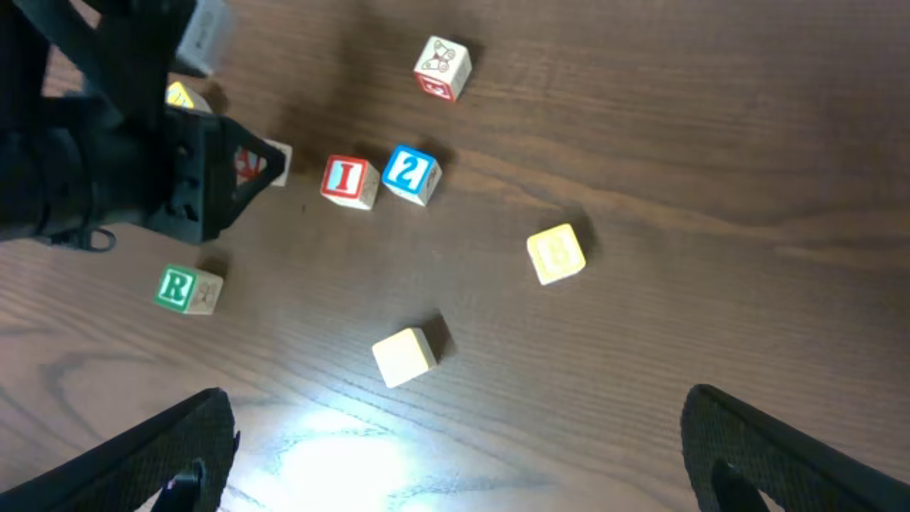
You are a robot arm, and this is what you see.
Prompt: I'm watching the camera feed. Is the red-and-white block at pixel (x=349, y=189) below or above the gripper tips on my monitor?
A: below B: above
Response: B: above

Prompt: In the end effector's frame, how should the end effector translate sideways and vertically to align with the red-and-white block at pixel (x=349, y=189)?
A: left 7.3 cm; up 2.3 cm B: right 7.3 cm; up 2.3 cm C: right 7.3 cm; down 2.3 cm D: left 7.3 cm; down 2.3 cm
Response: D: left 7.3 cm; down 2.3 cm

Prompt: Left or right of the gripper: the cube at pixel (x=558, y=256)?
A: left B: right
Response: B: right

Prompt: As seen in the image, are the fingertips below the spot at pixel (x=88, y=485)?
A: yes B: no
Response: B: no

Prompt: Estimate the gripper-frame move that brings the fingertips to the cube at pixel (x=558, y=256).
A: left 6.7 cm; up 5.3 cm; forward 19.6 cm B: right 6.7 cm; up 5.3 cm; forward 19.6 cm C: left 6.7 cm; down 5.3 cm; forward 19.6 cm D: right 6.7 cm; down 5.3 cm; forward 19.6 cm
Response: D: right 6.7 cm; down 5.3 cm; forward 19.6 cm

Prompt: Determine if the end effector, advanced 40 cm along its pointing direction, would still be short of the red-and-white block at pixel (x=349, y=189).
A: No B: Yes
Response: A: No

